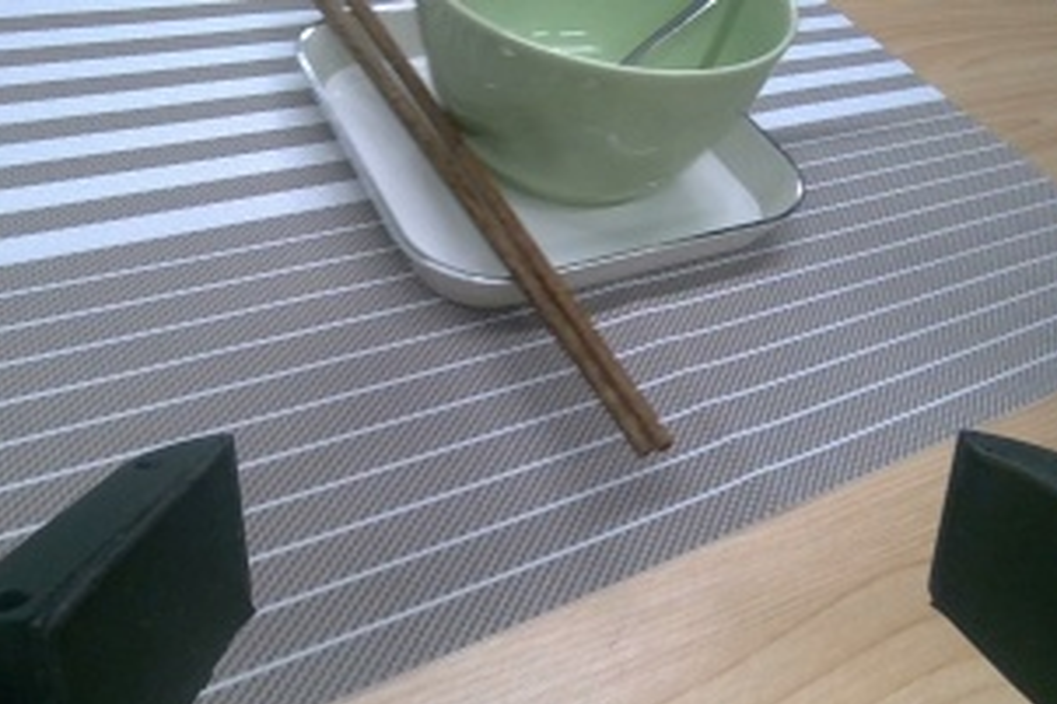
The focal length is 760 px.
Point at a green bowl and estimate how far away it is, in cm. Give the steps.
Position in the image: (586, 127)
Endpoints: (442, 101), (754, 101)
Size in the image = 754 - 442 = 312 px
Real size ≈ 9.5 cm
Distance from the camera = focal length · real size / size in the image = 760 · 9.5 / 312 = 23.1 cm
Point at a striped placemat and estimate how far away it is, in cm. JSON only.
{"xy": [92, 278], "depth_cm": 21.7}
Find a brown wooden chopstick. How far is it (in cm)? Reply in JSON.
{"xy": [526, 264], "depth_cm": 22.0}
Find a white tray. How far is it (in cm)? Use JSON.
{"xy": [736, 190], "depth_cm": 28.5}
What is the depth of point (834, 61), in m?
0.36
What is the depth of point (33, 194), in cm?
23.3
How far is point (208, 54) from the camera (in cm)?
29.0
